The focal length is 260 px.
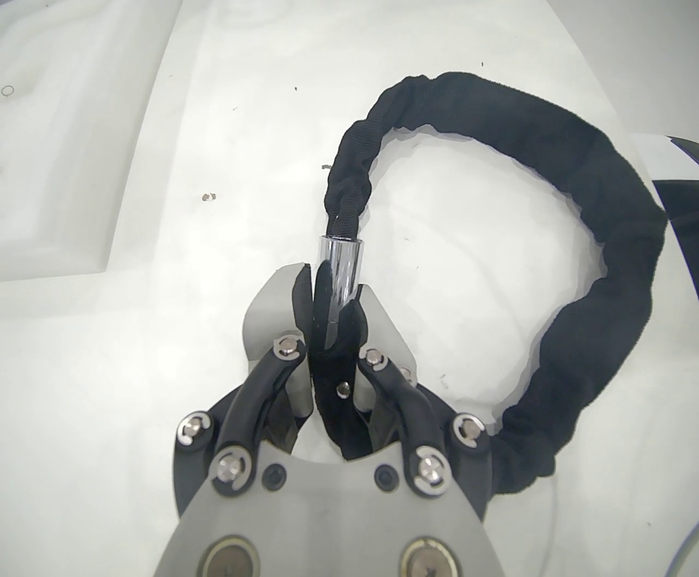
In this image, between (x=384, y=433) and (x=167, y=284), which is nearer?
(x=384, y=433)

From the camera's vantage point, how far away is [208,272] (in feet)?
0.50

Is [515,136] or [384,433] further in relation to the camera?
[515,136]

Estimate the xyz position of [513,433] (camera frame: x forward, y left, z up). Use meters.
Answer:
(0.106, -0.076, -0.059)

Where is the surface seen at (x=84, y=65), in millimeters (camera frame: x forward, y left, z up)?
(147, 161, 147)

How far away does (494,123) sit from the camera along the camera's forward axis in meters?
0.15

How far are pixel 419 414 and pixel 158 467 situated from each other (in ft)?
0.44

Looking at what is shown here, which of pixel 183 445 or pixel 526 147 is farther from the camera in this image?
pixel 526 147

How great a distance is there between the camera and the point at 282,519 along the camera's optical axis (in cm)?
5.1

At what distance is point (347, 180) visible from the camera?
14.0 centimetres

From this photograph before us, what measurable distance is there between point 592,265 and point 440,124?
121 mm

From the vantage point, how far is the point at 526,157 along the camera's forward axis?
0.495ft

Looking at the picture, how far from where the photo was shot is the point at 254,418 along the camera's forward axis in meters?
0.07

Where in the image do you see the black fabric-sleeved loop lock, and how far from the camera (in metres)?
(599, 306), 0.116 metres

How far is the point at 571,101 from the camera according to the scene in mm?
168

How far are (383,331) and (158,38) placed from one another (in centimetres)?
30.9

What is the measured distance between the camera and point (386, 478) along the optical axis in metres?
0.06

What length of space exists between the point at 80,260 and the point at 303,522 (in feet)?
0.61
